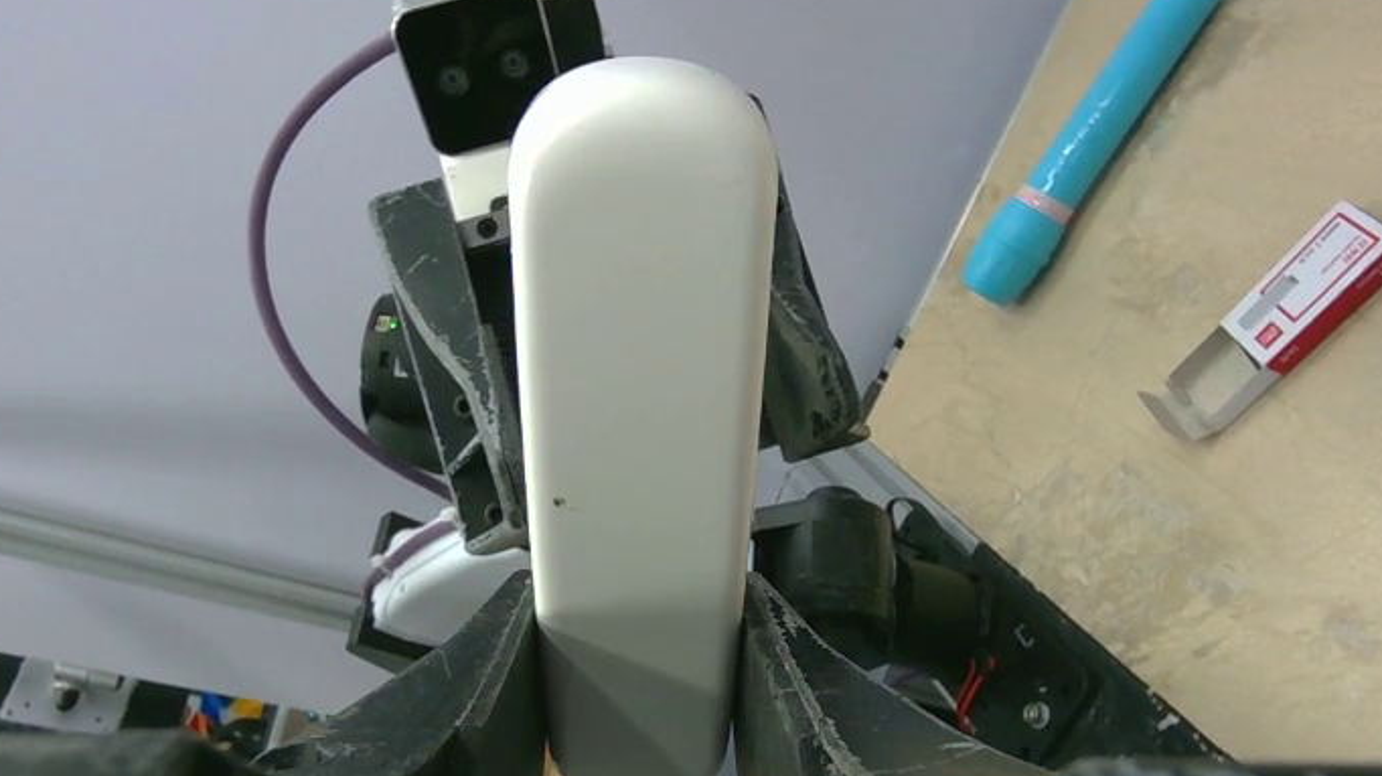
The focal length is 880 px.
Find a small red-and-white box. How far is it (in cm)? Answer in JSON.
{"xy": [1352, 254], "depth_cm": 36.4}
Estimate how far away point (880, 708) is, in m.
0.088
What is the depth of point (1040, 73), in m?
0.624
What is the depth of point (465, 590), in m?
0.484
